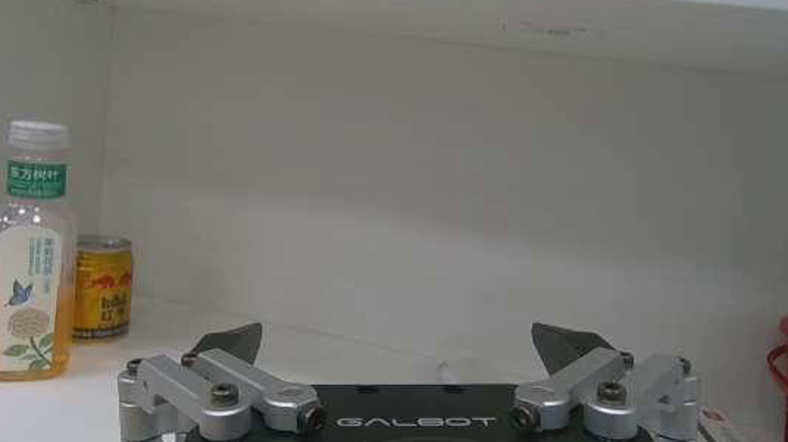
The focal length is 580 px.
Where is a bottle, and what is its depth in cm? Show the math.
Pixel: (31, 300)
Endpoints: (26, 379), (39, 122)
Apparent span = sqrt((39 - 26)^2 + (379 - 122)^2) = 257 px
Physical span: about 20.1 cm
Distance from the camera = focal length * physical span / apparent span = 580 * 20.1 / 257 = 45.4 cm
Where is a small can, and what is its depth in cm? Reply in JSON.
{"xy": [103, 259], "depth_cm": 52.3}
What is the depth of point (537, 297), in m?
0.579
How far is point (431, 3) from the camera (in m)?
0.406
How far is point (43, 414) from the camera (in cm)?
41.6
